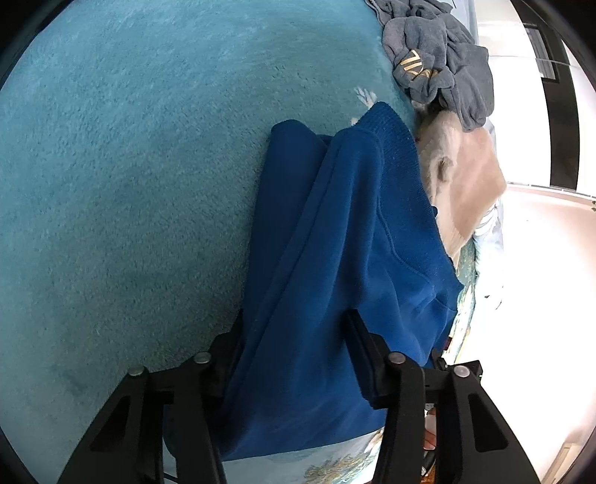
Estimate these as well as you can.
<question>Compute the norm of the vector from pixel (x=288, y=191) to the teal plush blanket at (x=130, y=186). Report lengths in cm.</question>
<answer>Straight-line distance, pixel (x=288, y=191) to the teal plush blanket at (x=130, y=186): 8.2 centimeters.</answer>
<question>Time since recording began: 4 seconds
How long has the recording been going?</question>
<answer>4 seconds</answer>
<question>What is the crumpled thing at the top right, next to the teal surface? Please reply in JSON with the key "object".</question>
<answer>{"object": "crumpled grey cloth or garment"}</answer>
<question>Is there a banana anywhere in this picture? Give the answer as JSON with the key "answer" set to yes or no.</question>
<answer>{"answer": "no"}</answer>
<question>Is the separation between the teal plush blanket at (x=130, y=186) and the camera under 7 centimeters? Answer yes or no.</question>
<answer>No</answer>
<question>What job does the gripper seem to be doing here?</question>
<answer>Handling or folding clothes</answer>
